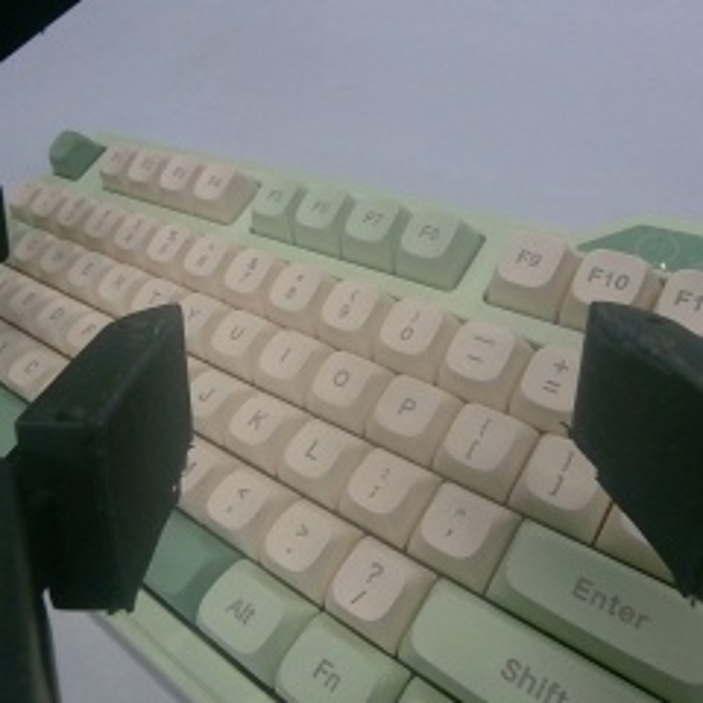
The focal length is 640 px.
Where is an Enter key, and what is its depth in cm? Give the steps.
Location: (604, 599)
Endpoints: (597, 660), (638, 576)
Size in pixels = sqrt((638 - 597)**2 + (660 - 576)**2) = 93 px
Actual size ~ 1.6 cm
Distance = focal length * actual size / size in pixels = 640 * 1.6 / 93 = 11.0 cm
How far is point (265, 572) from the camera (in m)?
0.140
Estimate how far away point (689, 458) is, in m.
0.073
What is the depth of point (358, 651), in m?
0.122
